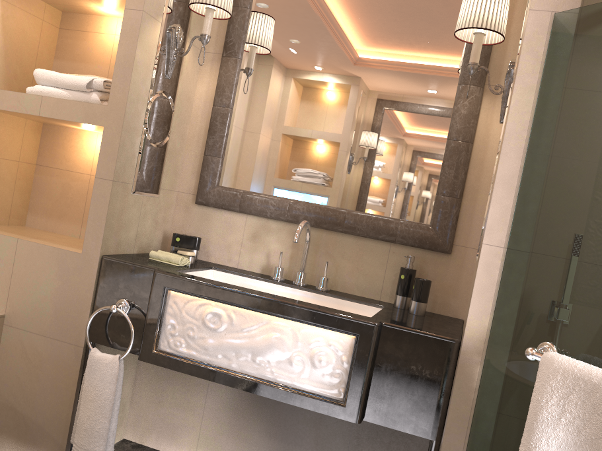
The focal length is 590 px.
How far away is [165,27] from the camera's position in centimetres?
232

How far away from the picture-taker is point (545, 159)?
3.66 meters

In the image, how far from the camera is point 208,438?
2.51 m

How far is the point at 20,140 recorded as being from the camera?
2629 mm

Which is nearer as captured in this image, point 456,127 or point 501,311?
point 456,127

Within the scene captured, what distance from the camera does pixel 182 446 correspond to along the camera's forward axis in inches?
100

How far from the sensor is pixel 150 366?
259 cm

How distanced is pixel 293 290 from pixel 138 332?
24.4 inches

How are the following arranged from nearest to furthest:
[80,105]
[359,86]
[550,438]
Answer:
[550,438]
[80,105]
[359,86]

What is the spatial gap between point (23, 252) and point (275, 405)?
46.5 inches

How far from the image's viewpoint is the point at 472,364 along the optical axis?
158cm

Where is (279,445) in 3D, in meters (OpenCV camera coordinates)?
(-0.09, 0.91, 2.42)

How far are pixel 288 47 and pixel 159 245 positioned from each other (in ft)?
3.39

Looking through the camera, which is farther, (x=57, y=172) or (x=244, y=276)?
(x=57, y=172)

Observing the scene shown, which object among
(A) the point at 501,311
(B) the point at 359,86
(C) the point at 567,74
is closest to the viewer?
(B) the point at 359,86

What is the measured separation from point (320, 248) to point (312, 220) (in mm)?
125

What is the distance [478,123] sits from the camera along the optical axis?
90.6 inches

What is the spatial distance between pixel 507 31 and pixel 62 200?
2.05 metres

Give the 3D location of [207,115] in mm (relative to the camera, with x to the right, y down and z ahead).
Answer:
(-418, -495, 2632)

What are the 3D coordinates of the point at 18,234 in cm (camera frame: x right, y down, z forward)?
(-117, 4, 243)

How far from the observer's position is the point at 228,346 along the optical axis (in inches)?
79.4

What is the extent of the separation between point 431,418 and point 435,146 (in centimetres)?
105

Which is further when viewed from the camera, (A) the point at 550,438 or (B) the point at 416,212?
(B) the point at 416,212
